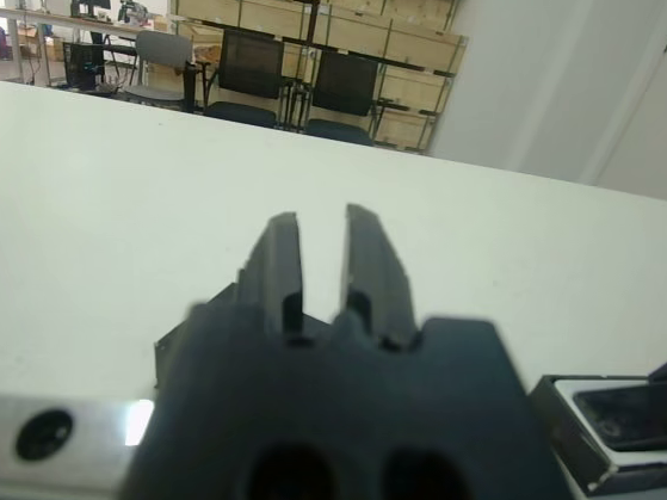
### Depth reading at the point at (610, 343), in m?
0.26 m

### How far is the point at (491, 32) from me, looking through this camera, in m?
2.79 m

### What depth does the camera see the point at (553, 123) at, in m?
2.65 m

